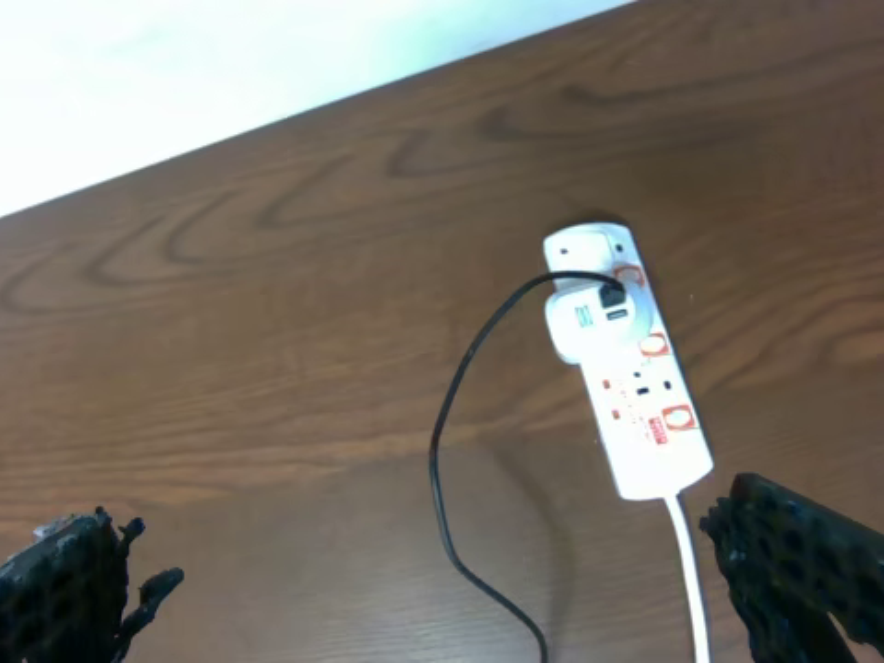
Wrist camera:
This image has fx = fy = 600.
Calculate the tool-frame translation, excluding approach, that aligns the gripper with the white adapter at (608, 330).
right: 5.6 inches and down: 4.0 inches

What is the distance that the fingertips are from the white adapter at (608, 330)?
13.7 inches

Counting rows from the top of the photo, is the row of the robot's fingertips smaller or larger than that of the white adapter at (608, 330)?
larger

